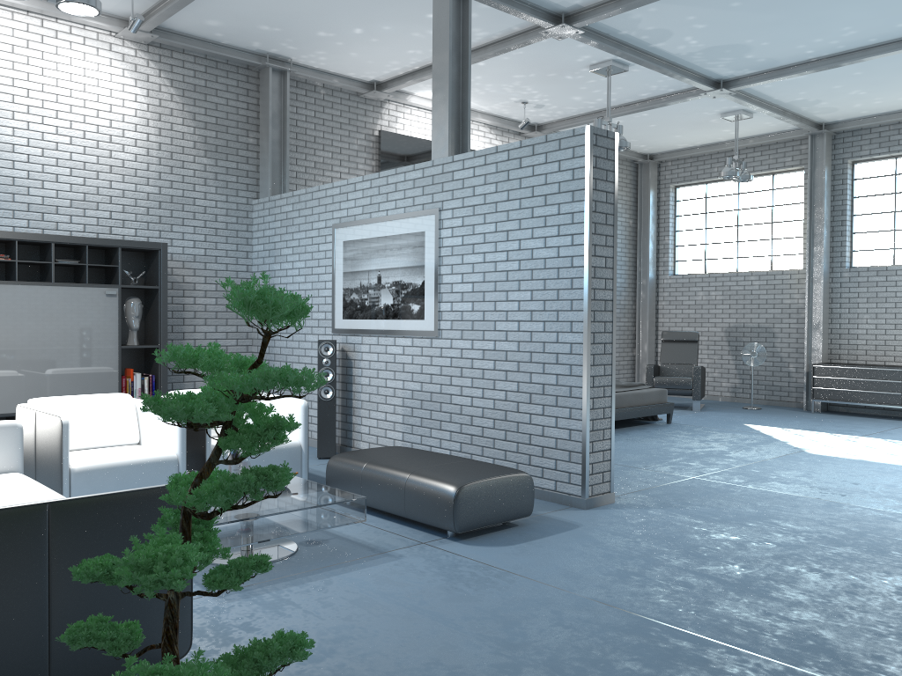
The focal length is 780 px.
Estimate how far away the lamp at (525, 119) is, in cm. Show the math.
Edges: (527, 100), (523, 132)
Real size ≈ 40.5 cm
Size in the image = √((527 − 523)² + (132 − 100)²) = 32 px
Distance = focal length × real size ÷ size in the image = 780 × 40.5 ÷ 32 = 987.2 cm
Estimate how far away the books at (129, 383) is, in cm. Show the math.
Edges: (129, 368), (128, 393)
Real size ≈ 23.0 cm
Size in the image = √((129 − 128)² + (393 − 368)²) = 25 px
Distance = focal length × real size ÷ size in the image = 780 × 23.0 ÷ 25 = 717.6 cm
